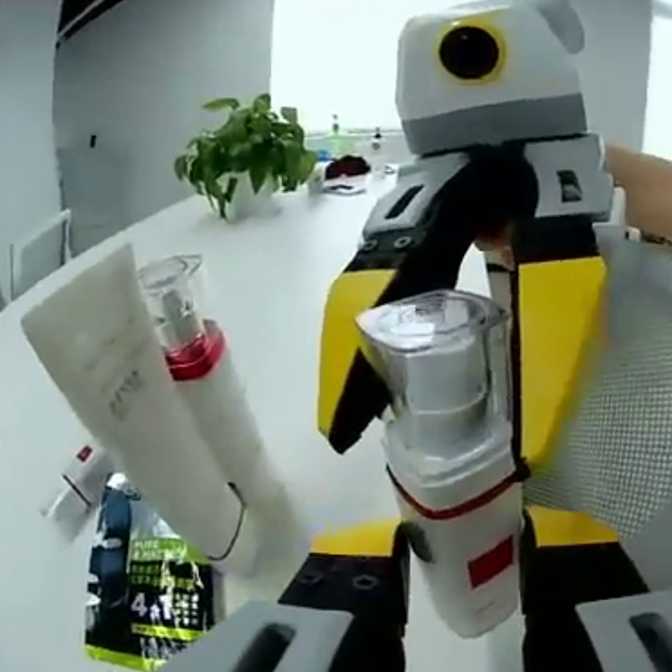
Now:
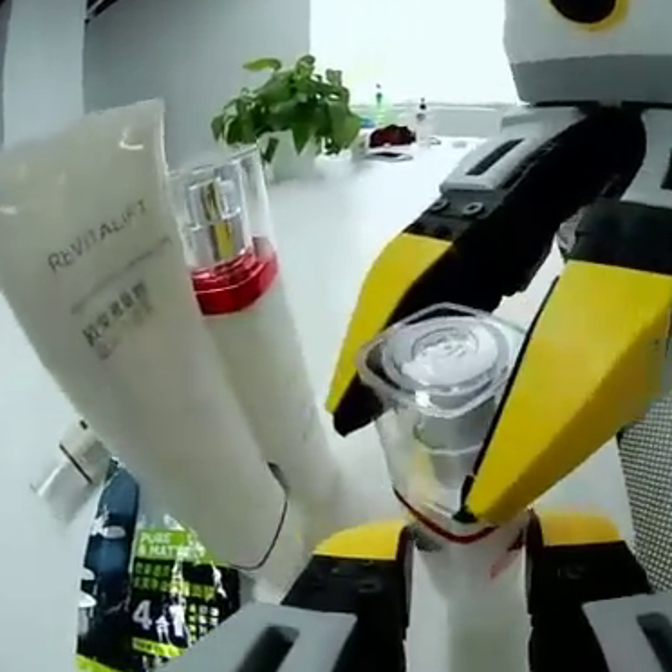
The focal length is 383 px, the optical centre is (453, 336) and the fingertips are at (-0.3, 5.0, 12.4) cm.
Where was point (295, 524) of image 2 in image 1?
[249, 527]
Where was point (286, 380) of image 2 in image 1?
[236, 421]
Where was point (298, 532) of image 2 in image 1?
[252, 532]
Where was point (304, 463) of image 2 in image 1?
[254, 480]
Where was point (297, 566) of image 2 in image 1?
[253, 561]
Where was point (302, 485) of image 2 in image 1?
[253, 497]
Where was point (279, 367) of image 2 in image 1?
[230, 413]
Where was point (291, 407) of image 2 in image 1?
[242, 440]
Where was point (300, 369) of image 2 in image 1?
[246, 412]
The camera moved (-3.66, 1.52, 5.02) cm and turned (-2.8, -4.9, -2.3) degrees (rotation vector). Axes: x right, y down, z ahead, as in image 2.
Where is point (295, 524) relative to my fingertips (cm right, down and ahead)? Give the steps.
Match in image 1: (249, 527)
Lens distortion: too large to triangulate
Depth by eye ≈ 15.3 cm
Right of the camera ≈ -7.4 cm
Down from the camera ≈ 8.8 cm
Offset = (right, down, depth) − fingertips = (-7.4, 8.8, 15.3) − (-0.3, 5.0, 12.4) = (-7.1, 3.8, 2.9) cm
Between the fingers? no
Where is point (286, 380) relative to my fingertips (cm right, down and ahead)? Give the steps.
Match in image 1: (236, 421)
Lens distortion: too large to triangulate
Depth by eye ≈ 13.6 cm
Right of the camera ≈ -6.4 cm
Down from the camera ≈ 1.7 cm
Offset = (right, down, depth) − fingertips = (-6.4, 1.7, 13.6) − (-0.3, 5.0, 12.4) = (-6.1, -3.3, 1.2) cm
Between the fingers? no
